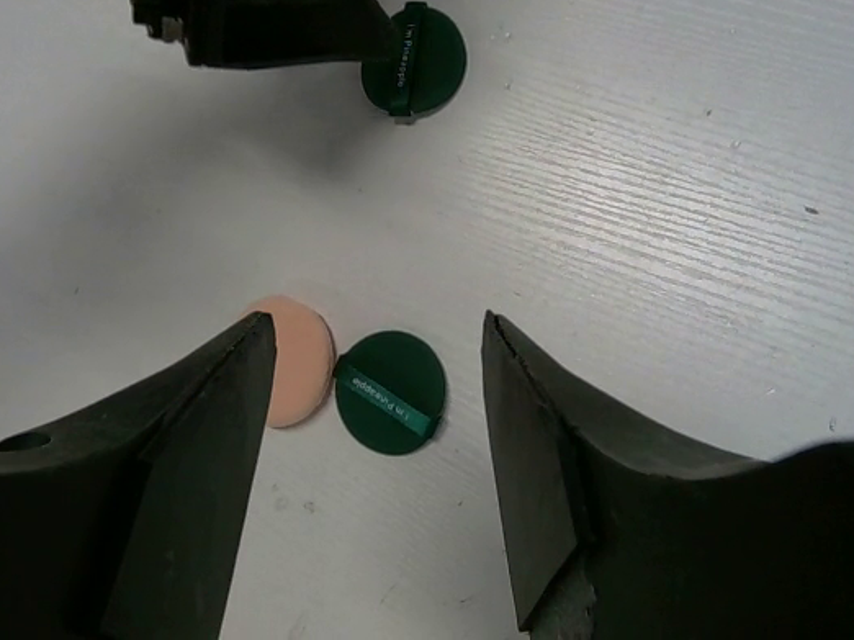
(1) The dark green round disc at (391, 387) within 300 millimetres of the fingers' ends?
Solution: yes
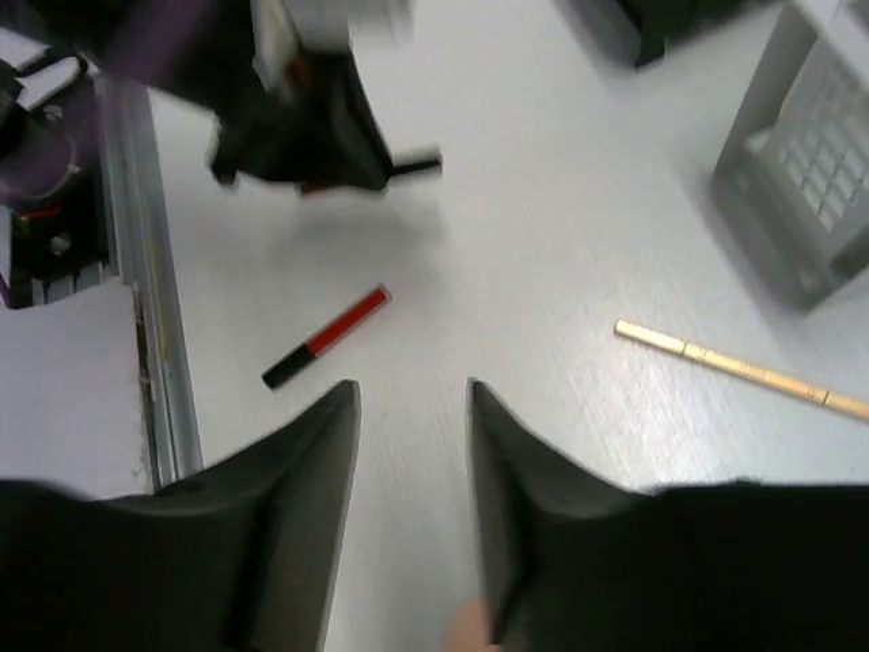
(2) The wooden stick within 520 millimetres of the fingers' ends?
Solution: yes
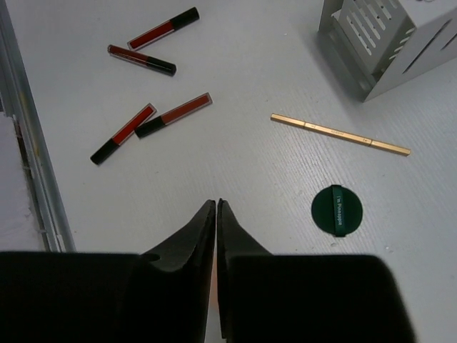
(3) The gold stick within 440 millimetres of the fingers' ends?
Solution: yes
